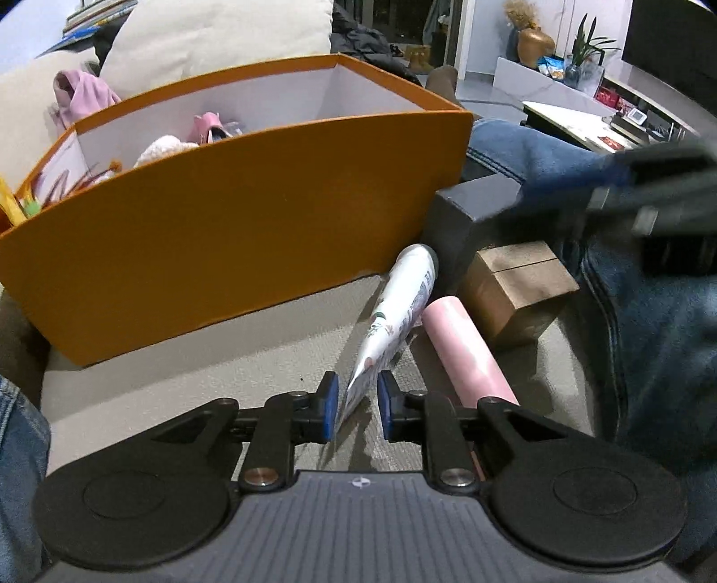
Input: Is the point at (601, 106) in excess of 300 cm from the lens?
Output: No
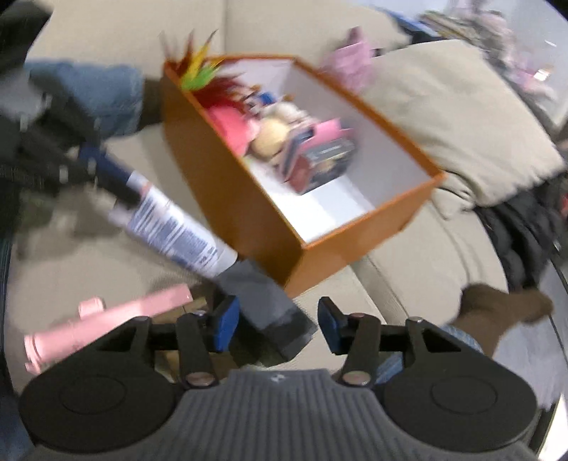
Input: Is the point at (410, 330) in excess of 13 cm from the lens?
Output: No
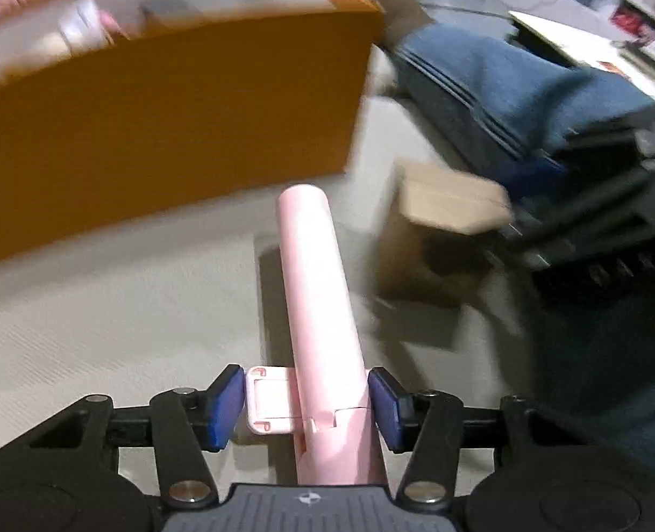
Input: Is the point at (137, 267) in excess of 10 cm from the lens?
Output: Yes
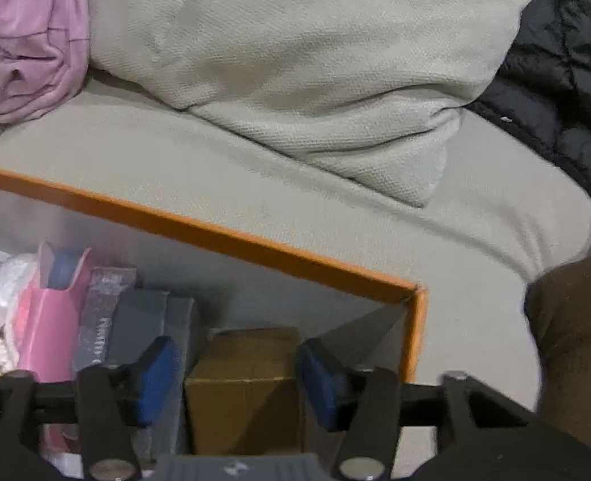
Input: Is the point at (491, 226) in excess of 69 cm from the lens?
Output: No
